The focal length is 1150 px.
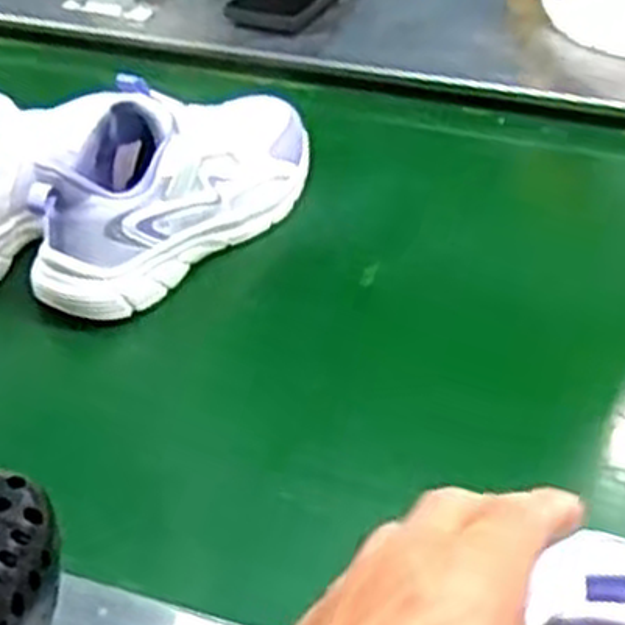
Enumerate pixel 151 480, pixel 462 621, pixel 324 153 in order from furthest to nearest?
1. pixel 324 153
2. pixel 151 480
3. pixel 462 621

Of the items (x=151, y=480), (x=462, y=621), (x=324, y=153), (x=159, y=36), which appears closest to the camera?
(x=462, y=621)

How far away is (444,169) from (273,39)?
0.917ft

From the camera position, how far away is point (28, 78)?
103.5cm

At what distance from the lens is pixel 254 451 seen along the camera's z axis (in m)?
0.732

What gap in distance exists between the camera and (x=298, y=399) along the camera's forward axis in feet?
2.486

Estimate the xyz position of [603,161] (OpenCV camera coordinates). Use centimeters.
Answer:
(22.8, -11.9, 90.6)

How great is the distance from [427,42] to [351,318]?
349mm

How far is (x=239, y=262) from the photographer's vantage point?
82.7 centimetres

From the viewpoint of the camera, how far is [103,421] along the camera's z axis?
0.733 meters

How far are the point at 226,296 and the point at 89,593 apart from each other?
289 mm

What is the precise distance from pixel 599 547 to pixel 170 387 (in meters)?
0.333

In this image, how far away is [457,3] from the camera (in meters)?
1.028

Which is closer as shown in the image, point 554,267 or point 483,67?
point 554,267

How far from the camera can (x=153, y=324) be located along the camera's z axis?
2.595 feet

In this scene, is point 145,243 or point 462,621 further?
point 145,243

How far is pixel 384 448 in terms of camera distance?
74.2 centimetres

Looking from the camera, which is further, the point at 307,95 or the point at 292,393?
the point at 307,95

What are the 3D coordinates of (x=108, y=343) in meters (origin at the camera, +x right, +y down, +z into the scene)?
(-0.139, 0.021, 0.778)

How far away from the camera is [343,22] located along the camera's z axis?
3.464 feet

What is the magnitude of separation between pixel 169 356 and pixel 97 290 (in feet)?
0.219

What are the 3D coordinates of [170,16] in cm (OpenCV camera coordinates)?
(-13.9, -28.9, 112.0)

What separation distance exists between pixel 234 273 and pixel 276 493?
180 millimetres
